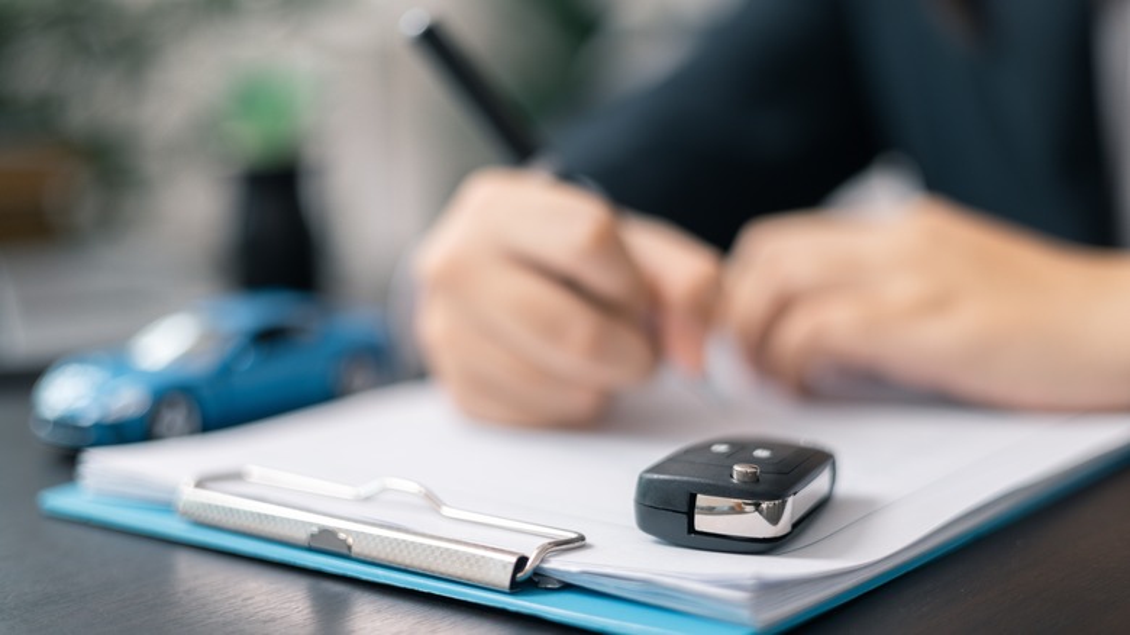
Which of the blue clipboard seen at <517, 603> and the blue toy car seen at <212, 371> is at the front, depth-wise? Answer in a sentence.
Of the blue clipboard seen at <517, 603> and the blue toy car seen at <212, 371>, the lower depth value goes to the blue clipboard.

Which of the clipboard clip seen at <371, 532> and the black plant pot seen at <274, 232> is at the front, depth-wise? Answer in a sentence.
Of the clipboard clip seen at <371, 532> and the black plant pot seen at <274, 232>, the lower depth value goes to the clipboard clip.

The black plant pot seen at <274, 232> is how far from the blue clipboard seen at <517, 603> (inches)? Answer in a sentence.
The distance separating the blue clipboard seen at <517, 603> and the black plant pot seen at <274, 232> is roughly 18.7 in.

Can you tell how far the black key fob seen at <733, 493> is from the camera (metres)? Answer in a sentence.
The black key fob seen at <733, 493> lies at roughly 0.411 m from the camera.

